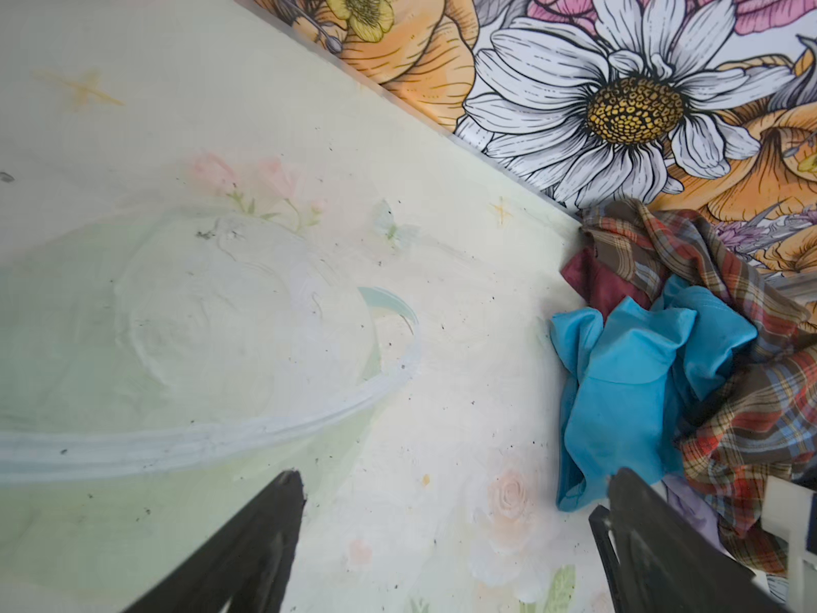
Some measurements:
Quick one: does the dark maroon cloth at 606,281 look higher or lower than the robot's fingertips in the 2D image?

higher

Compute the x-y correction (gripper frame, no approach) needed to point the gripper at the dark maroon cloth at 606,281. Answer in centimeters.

right: 18.3 / down: 8.4

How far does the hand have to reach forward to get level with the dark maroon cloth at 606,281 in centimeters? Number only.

31.3

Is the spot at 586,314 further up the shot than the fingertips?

yes

